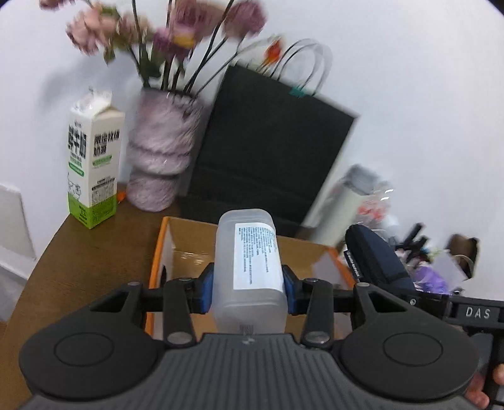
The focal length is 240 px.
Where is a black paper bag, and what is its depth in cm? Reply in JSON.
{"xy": [268, 148], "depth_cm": 42.0}
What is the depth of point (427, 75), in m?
0.441
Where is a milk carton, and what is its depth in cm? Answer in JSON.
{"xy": [91, 167], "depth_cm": 28.6}
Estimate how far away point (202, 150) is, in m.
0.401
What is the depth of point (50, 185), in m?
0.476
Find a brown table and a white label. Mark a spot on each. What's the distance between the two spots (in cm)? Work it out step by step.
Brown table: pixel (82, 262), depth ≈ 28.6 cm
White label: pixel (249, 271), depth ≈ 12.1 cm
Offset across the image ≈ 25.9 cm
Depth offset = 28.6 - 12.1 = 16.5 cm
Straight-line distance = √(offset across the image² + depth offset²) = √(25.9² + 16.5²) = 30.7 cm
